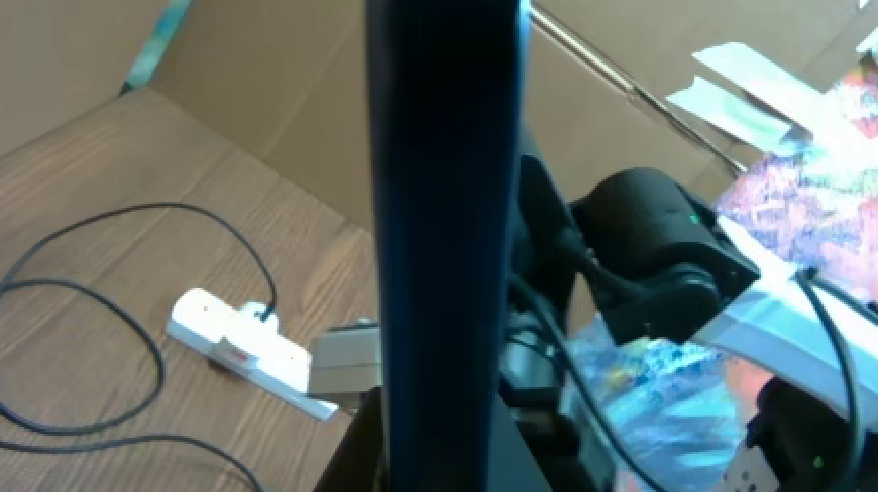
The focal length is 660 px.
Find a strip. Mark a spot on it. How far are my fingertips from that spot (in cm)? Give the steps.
Where the fingertips would meet: pixel (435, 418), depth ≈ 9.5 cm
Strip: pixel (707, 101), depth ≈ 96.0 cm
Forward = object depth - fingertip depth = 96.0 - 9.5 = 86.5 cm
Right of the fingertips ≈ 39.0 cm
Down from the fingertips ≈ -15.8 cm
Total distance = sqrt(forward^2 + right^2 + down^2) = sqrt(86.5^2 + 39.0^2 + (-15.8)^2) = 96.2 cm
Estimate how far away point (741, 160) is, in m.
0.990
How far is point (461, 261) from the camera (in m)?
0.051
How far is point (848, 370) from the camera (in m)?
0.375
